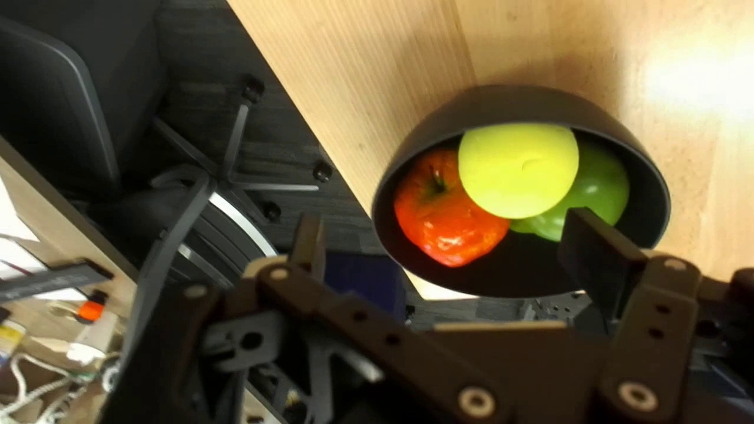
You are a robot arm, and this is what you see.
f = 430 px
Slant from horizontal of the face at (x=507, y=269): 57°
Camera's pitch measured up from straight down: 52°
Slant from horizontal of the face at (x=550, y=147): 48°
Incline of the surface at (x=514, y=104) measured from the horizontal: 73°
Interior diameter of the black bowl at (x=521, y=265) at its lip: 167mm
